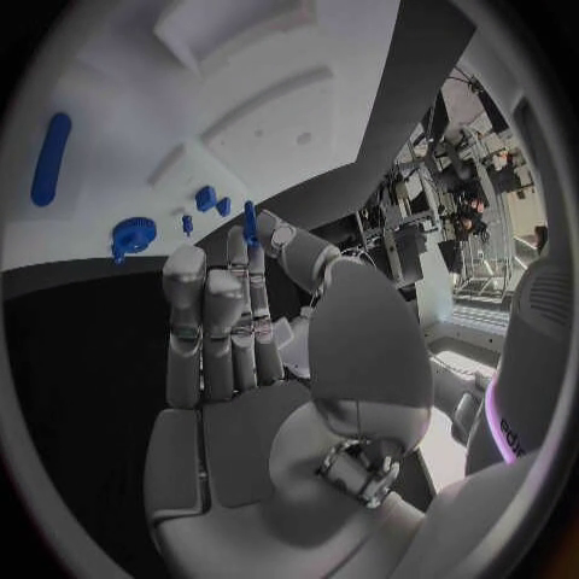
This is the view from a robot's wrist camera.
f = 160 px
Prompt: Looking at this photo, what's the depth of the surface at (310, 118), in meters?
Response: About 0.12 m.

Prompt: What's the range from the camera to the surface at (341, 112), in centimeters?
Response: 12 cm or so.

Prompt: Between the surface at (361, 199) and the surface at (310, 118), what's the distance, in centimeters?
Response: My estimate is 41 cm.

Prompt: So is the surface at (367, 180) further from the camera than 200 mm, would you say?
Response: Yep

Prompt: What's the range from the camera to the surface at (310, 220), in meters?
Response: The camera is 0.52 m from the surface at (310, 220).

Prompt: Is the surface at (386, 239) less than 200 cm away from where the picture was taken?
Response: Yep

